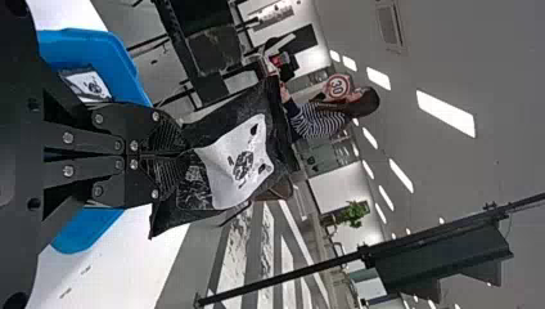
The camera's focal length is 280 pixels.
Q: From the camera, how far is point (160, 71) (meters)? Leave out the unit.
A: 2.510
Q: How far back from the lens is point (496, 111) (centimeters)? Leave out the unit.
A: 263.5
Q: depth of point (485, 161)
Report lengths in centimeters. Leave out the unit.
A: 303.0
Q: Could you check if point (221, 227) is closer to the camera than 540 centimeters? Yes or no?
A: yes
